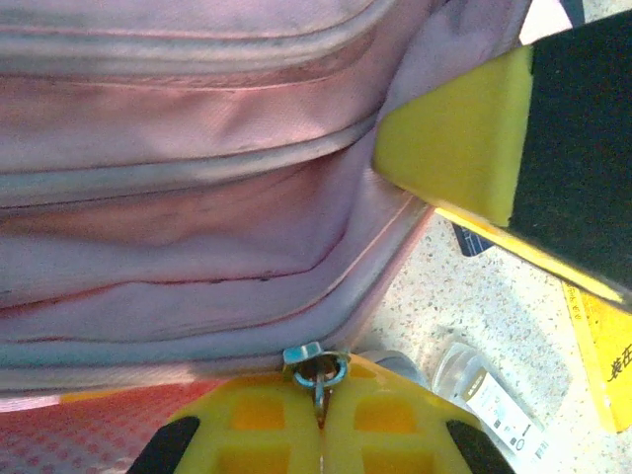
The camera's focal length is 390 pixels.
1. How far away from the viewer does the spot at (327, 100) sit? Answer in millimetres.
About 110 millimetres
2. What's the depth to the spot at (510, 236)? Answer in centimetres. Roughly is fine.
About 7 centimetres
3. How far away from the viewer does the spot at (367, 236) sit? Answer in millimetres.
About 93 millimetres
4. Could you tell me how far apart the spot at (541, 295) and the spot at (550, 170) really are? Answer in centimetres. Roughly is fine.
About 26 centimetres
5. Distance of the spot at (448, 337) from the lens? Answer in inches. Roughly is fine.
About 10 inches
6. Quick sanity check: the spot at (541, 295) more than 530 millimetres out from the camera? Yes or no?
No
